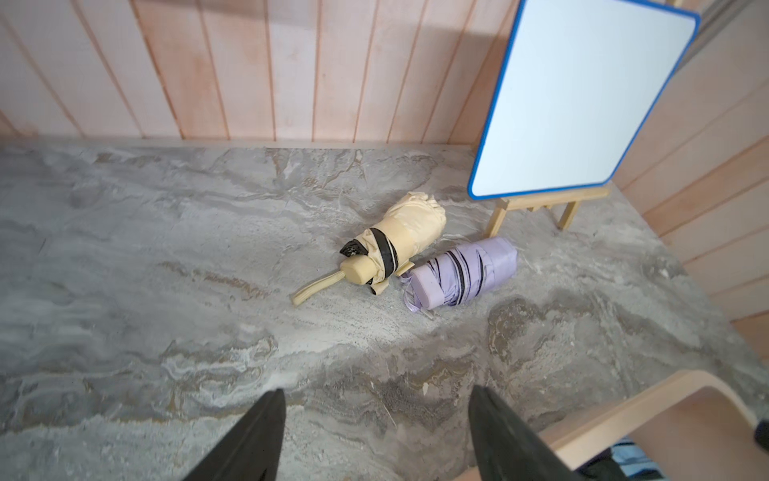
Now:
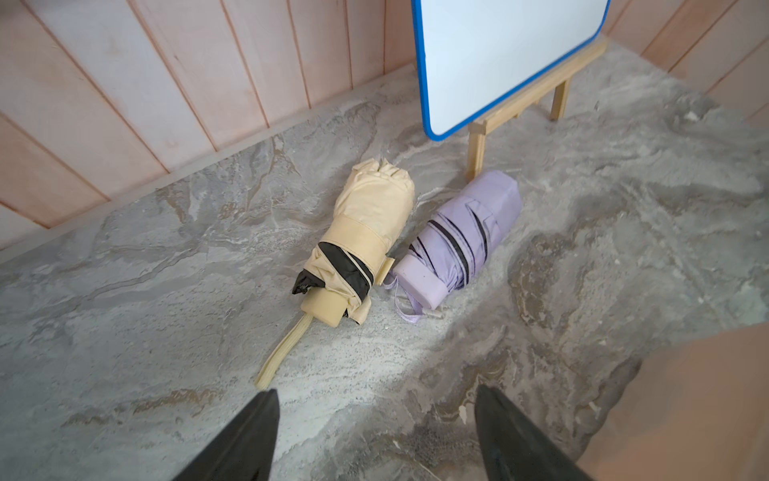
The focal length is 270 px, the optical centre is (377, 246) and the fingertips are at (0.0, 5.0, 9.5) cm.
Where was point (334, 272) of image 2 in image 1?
[376, 248]
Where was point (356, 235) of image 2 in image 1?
[398, 232]
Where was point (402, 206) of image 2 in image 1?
[433, 231]
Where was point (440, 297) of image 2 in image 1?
[437, 302]
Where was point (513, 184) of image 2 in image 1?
[514, 253]
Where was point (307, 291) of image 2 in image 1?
[350, 255]
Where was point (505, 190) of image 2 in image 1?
[507, 254]
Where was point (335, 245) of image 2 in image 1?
[382, 232]
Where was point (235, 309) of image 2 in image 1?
[293, 247]
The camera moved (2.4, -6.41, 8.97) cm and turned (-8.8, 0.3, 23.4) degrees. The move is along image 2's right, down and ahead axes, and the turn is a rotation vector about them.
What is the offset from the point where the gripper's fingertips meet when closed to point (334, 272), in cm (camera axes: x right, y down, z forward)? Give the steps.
In image 1: (376, 248)
Lens distortion: small
Without the rotation = (376, 248) rotated by (8.8, -0.3, -23.4) degrees = (367, 208)
Parallax in y = 208 - 272 = -64 px
Pixels from centre = 208 - 246 = -38 px
Depth = (focal length * move down - pixels from centre * move ahead) / parallax = (270 * (-6.41) - (-38) * 8.97) / (-64) = (-1730.7 - (-340.86)) / (-64) = -1389.84 / (-64) = 21.7 cm
Right of the camera = (x - centre x) * depth / focal length = (334 - 377) * 21.7 / 270 = -3.5 cm
Down from the camera = (y - centre y) * depth / focal length = (272 - 246) * 21.7 / 270 = 2.1 cm
Offset = (right, down, depth) - fingertips = (-3.5, 2.1, 21.7) - (0.0, 5.0, 9.5) = (-3.5, -2.9, 12.2) cm
Would the fingertips close on that exact spot? no
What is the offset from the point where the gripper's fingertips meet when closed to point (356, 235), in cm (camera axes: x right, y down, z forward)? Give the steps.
In image 1: (398, 232)
Lens distortion: small
Without the rotation = (398, 232) rotated by (8.8, -0.3, -23.4) degrees = (381, 184)
Parallax in y = 184 - 235 = -51 px
Pixels from centre = 184 - 246 = -62 px
Depth = (focal length * move down - pixels from centre * move ahead) / parallax = (270 * (-6.41) - (-62) * 8.97) / (-51) = (-1730.7 - (-556.14)) / (-51) = -1174.56 / (-51) = 23.0 cm
Right of the camera = (x - centre x) * depth / focal length = (356 - 377) * 23.0 / 270 = -1.8 cm
Down from the camera = (y - centre y) * depth / focal length = (235 - 246) * 23.0 / 270 = -0.9 cm
Offset = (right, down, depth) - fingertips = (-1.8, -0.9, 23.0) - (0.0, 5.0, 9.5) = (-1.8, -5.9, 13.5) cm
Would the fingertips close on that exact spot? no
